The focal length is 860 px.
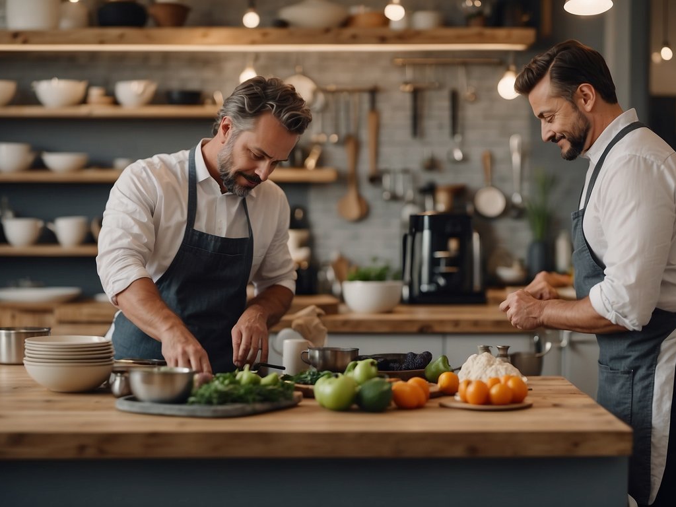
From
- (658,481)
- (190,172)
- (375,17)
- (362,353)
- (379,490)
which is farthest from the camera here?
(375,17)

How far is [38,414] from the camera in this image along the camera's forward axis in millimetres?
2068

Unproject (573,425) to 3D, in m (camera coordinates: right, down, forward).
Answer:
(0.54, 0.39, 1.95)

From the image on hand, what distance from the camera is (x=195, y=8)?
5.76m

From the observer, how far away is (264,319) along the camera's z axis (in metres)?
2.81

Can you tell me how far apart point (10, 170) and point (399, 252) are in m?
2.57

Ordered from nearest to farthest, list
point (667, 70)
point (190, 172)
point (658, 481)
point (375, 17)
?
point (658, 481) < point (190, 172) < point (375, 17) < point (667, 70)

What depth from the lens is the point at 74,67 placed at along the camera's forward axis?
5758 mm

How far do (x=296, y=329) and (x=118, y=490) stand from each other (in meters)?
1.50

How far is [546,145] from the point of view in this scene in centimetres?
568

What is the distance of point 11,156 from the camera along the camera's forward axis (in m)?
5.48

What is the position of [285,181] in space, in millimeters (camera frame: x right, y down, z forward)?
(-342, -471, 5594)

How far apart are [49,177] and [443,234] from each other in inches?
98.1

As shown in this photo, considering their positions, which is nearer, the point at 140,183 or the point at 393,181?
the point at 140,183

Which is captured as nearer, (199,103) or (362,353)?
(362,353)

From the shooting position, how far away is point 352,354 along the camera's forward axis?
2.49 meters

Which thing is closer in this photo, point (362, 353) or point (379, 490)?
point (379, 490)

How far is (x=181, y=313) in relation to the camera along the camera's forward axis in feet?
9.34

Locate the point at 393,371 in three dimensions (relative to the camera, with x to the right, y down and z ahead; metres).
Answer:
(0.17, 0.35, 2.56)

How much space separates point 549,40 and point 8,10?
347 centimetres

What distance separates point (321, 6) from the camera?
209 inches

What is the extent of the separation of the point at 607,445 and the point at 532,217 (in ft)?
12.6

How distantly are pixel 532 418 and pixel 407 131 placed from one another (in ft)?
12.9
